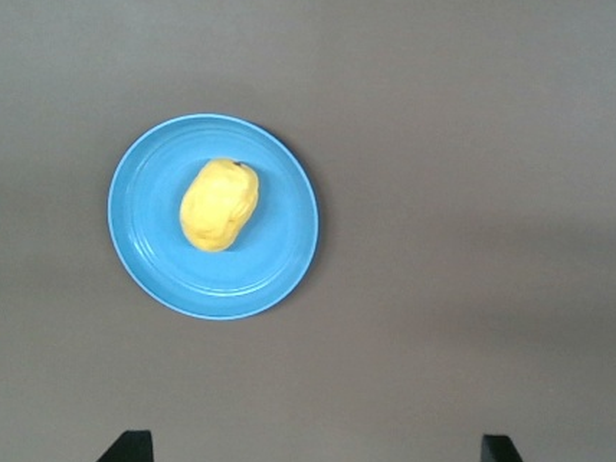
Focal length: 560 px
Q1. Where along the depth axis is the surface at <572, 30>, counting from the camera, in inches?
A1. Roughly 19.1 inches.

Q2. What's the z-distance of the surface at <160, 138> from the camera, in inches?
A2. Roughly 21.0 inches.

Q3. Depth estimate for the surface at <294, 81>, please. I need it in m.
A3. Roughly 0.524 metres.

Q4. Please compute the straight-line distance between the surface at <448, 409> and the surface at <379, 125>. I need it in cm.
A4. Roughly 30.7 centimetres.

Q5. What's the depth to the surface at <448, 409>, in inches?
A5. Roughly 22.9 inches.

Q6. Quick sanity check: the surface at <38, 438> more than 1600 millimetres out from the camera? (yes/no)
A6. No.

